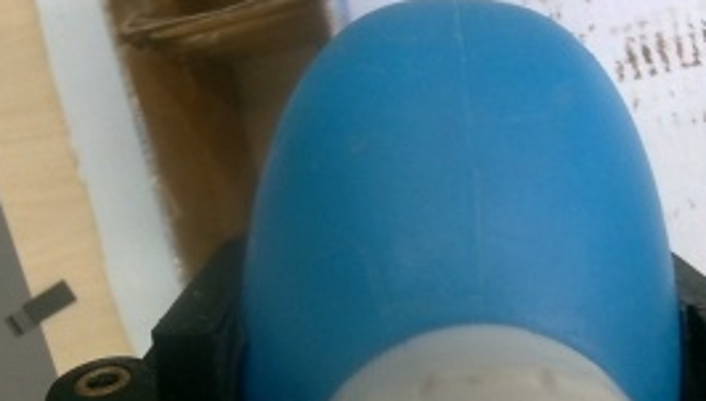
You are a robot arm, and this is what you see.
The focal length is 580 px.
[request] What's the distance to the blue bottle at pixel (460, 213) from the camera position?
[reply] Roughly 7.3 cm from the viewpoint.
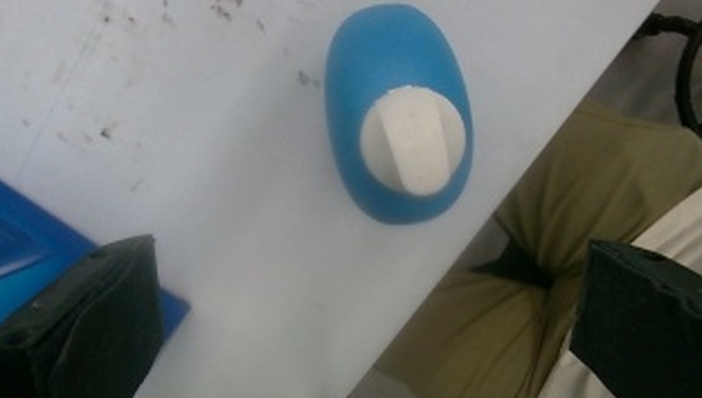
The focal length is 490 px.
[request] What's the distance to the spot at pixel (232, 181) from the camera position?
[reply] Roughly 34.6 cm from the viewpoint.
